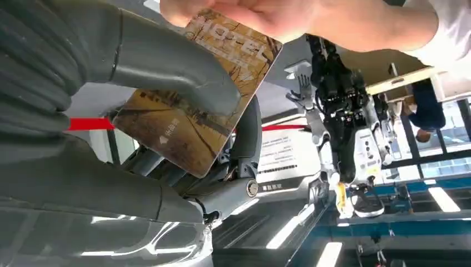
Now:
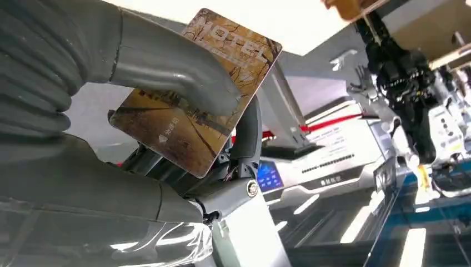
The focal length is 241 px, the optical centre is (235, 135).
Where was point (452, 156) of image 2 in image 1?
[368, 178]
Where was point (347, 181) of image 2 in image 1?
[286, 189]
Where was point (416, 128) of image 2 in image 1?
[343, 146]
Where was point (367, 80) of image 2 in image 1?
[307, 90]
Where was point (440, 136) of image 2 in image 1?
[361, 158]
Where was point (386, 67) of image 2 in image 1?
[327, 81]
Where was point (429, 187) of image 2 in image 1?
[344, 205]
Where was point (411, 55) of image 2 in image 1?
[352, 75]
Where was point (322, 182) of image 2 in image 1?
[264, 187]
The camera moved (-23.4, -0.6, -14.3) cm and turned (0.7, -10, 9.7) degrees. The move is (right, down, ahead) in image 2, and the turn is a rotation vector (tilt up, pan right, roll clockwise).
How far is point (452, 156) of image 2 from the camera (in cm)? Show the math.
Same point in image 1: (368, 178)
Lens distortion: small
With the camera's turn undone = (368, 178) rotated by (-0.7, 10, -9.7) degrees = (436, 157)
Parallax in x = 436 - 452 = -16 px
Pixels from centre = 436 - 235 = 201 px
Depth = (focal length · move right - pixels from centre · move ahead) / parallax = (241 · (-23.4) - 201 · (-14.3)) / (-16) = (-5639.4 - (-2874.3)) / (-16) = -2765.1 / (-16) = 172.8 cm
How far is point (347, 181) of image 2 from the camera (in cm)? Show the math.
Same point in image 1: (286, 189)
Lens distortion: small
With the camera's turn undone = (286, 189) rotated by (-0.7, 10, -9.7) degrees = (342, 182)
Parallax in x = 342 - 347 = -5 px, too small to triangulate
Depth by eye ≈ 738.8 cm
